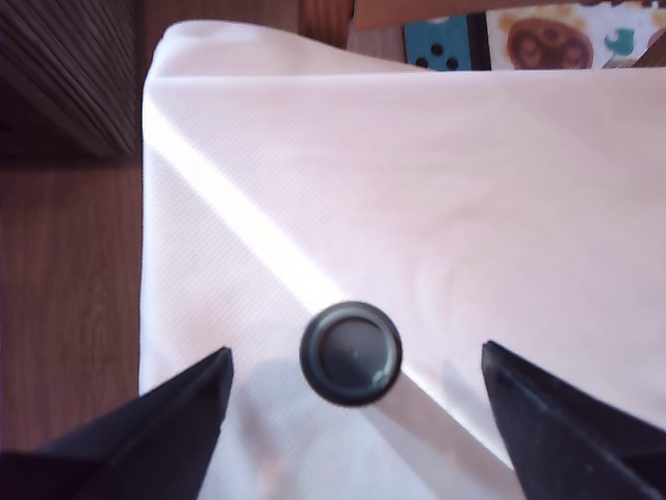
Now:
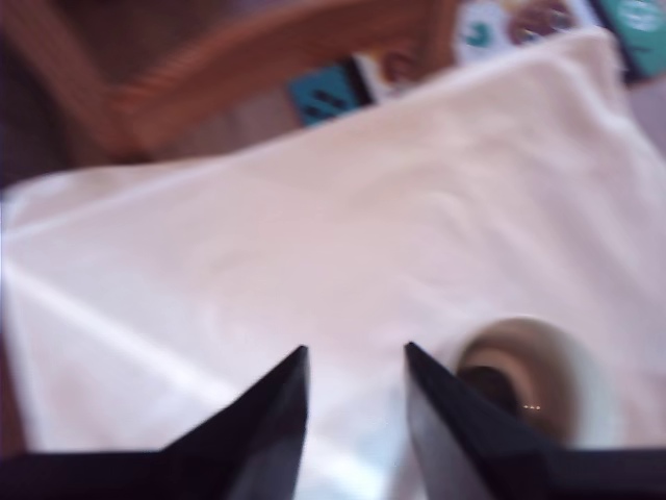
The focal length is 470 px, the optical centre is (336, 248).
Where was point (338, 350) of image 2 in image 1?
[600, 381]
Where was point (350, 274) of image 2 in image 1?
[630, 284]
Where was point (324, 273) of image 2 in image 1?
[595, 273]
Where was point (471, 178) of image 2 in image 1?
out of view
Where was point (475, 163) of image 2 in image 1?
out of view
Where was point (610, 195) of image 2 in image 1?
out of view
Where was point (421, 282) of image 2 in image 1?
out of view
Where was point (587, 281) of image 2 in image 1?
out of view
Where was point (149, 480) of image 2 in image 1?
on the gripper
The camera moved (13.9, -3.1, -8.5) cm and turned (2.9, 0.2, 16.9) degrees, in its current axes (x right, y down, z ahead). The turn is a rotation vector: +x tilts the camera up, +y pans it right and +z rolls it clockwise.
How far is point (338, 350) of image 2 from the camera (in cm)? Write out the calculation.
Match in image 1: (600, 381)
Lens distortion: small
Without the rotation = (600, 381) rotated by (-2.9, -0.2, -16.9) degrees = (632, 323)
Shift in x = 632 - 338 = 294 px
Pixels from centre = 632 - 336 = 296 px
Depth = (focal length * move right - pixels from centre * move ahead) / shift = (470 * 13.9 - 296 * (-8.5)) / 294 = (6533 - (-2516)) / 294 = 9049 / 294 = 30.8 cm
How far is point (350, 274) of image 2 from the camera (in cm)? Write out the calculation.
Match in image 1: (630, 284)
Lens distortion: small
Without the rotation = (630, 284) rotated by (-2.9, -0.2, -16.9) degrees = (629, 221)
Shift in x = 629 - 350 = 279 px
Pixels from centre = 629 - 336 = 293 px
Depth = (focal length * move right - pixels from centre * move ahead) / shift = (470 * 13.9 - 293 * (-8.5)) / 279 = (6533 - (-2490.5)) / 279 = 9023.5 / 279 = 32.3 cm
